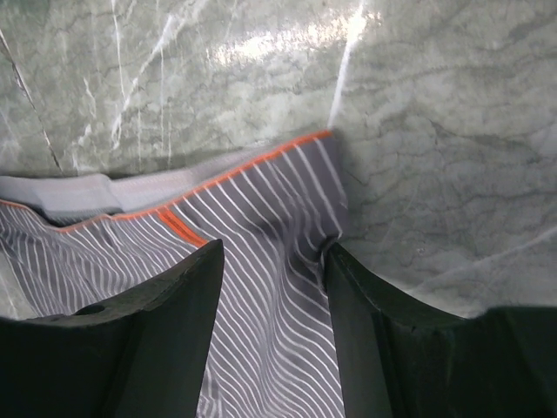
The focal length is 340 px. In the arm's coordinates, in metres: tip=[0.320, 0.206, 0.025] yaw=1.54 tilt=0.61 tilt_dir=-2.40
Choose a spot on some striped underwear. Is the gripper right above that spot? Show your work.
Striped underwear: pixel (83, 239)
Going straight down, the gripper lands at: (281, 241)
Error right in the picture ≈ -0.144 m
Error up in the picture ≈ -0.035 m
Picture right, in the arm's axes = (cos(yaw), sin(yaw)) = (cos(1.54), sin(1.54)) = (0.031, 1.000)
Picture up, in the arm's axes = (-sin(yaw), cos(yaw)) = (-1.000, 0.031)
Move = error right · picture right + error up · picture up = -0.144 · (0.031, 1.000) + (-0.035) · (-1.000, 0.031) = (0.031, -0.145) m
Goal = tip + move = (0.320, 0.206) + (0.031, -0.145) = (0.351, 0.061) m
Length of the move = √(0.031² + (-0.145)²) = 0.148 m
Lined up (within 0.02 m)? 0.148 ≥ 0.02, so no
